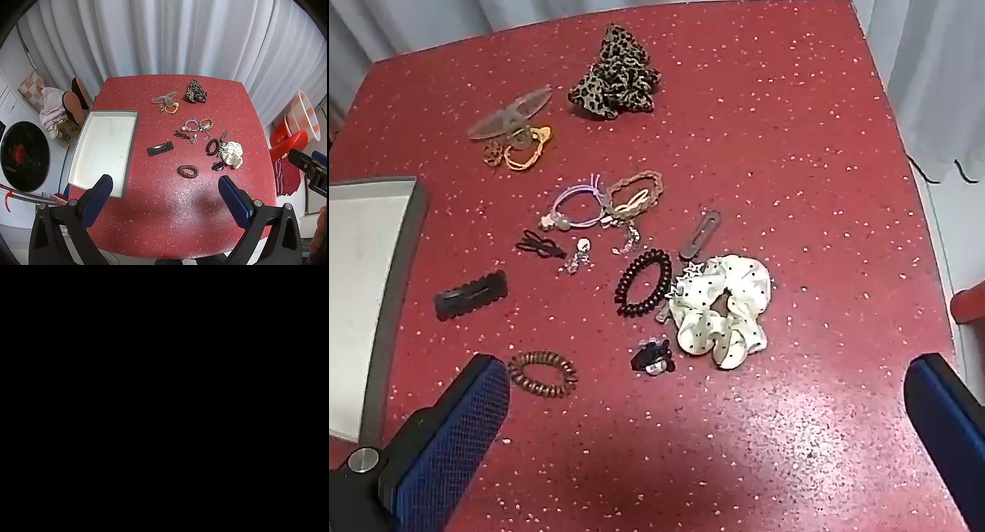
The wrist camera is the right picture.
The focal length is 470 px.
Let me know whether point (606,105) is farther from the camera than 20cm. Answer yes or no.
Yes

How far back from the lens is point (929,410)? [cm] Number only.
8.8

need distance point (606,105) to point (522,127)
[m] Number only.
0.093

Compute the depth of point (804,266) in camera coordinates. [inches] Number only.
15.2

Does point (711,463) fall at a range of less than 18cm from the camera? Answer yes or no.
No

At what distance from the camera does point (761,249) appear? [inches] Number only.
15.7

